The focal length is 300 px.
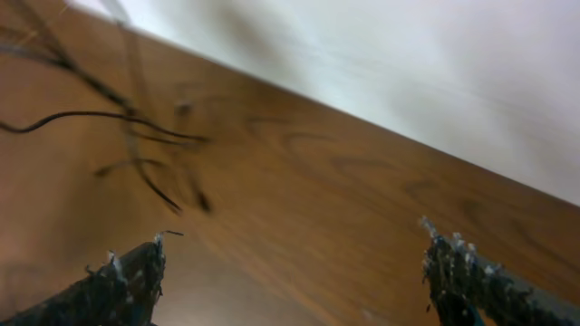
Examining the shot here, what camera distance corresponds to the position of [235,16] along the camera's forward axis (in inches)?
20.66

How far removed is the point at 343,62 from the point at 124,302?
464 mm

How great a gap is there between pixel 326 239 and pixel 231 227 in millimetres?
165

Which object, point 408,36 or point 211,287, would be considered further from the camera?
point 211,287

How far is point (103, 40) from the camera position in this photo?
776 millimetres

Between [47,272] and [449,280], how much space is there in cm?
65.9

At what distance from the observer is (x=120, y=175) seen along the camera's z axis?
0.585 metres

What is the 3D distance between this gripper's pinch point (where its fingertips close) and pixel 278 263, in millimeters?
407

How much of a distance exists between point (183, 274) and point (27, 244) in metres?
0.316

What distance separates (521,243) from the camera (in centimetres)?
45.1

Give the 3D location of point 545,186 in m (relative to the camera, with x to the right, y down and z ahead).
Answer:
(0.411, 0.041, 0.464)

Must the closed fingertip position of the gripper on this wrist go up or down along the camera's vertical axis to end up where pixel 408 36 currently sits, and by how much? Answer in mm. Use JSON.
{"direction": "up", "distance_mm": 195}

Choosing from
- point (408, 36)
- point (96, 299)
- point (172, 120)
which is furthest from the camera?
point (172, 120)

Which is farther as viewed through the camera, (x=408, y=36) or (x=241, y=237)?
(x=241, y=237)

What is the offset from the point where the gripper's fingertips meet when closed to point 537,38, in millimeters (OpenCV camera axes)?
(257, -161, 204)

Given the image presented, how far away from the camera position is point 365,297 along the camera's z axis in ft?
1.454

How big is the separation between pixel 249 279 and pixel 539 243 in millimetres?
454

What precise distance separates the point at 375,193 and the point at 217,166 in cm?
29.9

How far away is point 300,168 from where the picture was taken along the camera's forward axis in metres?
0.548

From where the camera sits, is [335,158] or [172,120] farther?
[172,120]

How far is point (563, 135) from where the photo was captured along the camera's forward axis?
374 millimetres

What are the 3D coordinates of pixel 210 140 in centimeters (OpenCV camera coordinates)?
(-15.5, -4.1, 59.7)

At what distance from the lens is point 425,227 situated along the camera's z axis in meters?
0.478

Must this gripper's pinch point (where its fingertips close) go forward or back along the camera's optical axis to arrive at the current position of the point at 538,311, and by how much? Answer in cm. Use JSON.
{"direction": "back", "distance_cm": 4.0}

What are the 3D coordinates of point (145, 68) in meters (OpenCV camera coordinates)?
(-0.344, -0.226, 0.710)

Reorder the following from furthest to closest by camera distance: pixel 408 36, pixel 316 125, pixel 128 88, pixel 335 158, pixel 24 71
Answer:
pixel 24 71 → pixel 128 88 → pixel 316 125 → pixel 335 158 → pixel 408 36

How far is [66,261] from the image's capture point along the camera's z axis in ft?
1.703
